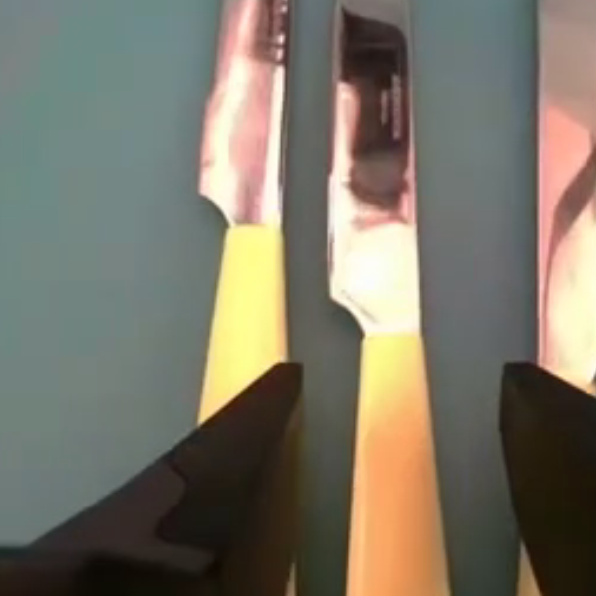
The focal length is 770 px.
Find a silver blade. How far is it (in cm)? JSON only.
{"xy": [246, 100], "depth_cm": 13.7}
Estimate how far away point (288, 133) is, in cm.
13.9
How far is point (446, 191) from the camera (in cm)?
13.4
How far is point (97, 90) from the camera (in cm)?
14.6
